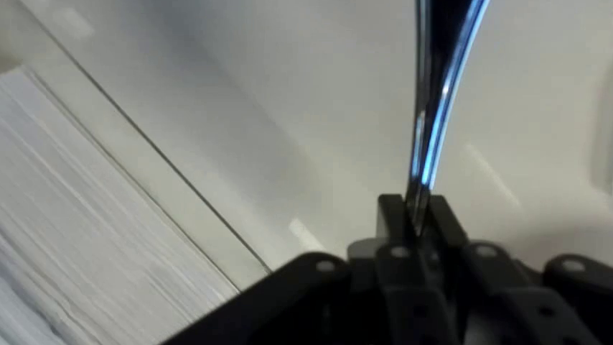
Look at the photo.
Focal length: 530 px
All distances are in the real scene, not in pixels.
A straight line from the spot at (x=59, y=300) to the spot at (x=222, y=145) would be 11.3 centimeters long.
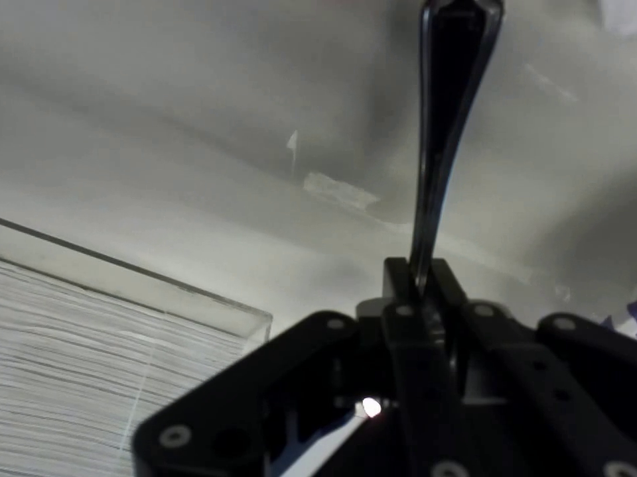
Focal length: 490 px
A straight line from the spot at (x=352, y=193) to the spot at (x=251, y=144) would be 4.0 centimeters long.
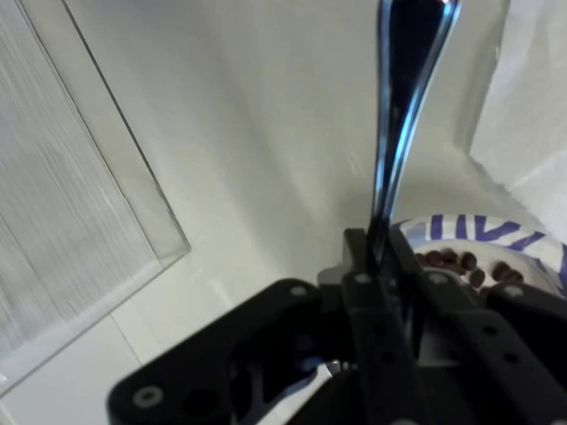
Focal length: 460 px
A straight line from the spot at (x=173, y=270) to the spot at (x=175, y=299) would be 2.5 centimeters long.
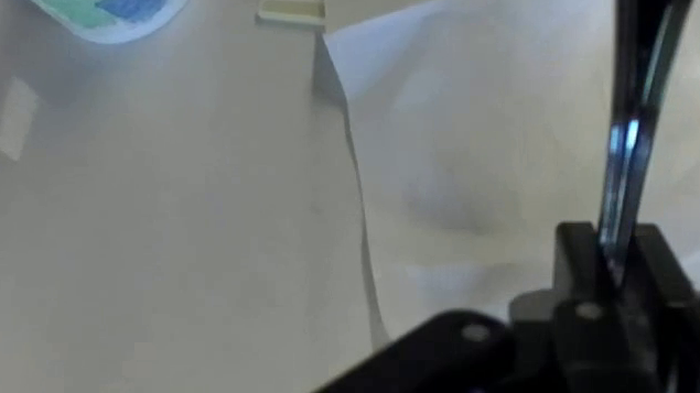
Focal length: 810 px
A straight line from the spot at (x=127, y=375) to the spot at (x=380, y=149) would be 11.0 centimeters long.
